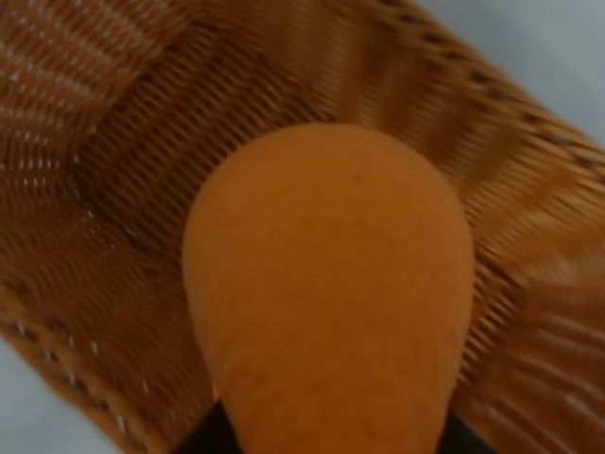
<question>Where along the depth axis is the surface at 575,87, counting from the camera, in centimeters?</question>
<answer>29 centimeters.</answer>
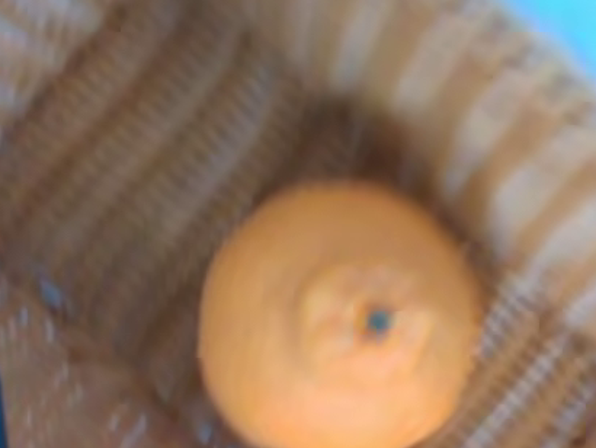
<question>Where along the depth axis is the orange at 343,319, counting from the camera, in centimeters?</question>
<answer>25 centimeters.</answer>
